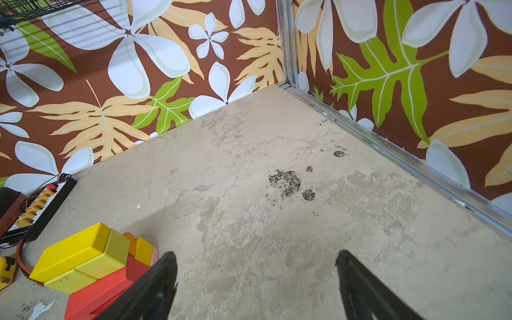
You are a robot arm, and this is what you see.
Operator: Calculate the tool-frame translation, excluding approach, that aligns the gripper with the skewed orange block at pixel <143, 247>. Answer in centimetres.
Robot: 14.4 cm left; 11.3 cm down
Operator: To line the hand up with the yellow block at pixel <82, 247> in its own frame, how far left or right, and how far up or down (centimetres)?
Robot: 16.2 cm left; 5.8 cm down
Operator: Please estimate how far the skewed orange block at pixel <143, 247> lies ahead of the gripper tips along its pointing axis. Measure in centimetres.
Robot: 10.0 cm
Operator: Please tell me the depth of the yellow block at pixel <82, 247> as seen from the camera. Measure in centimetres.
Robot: 16.9 cm
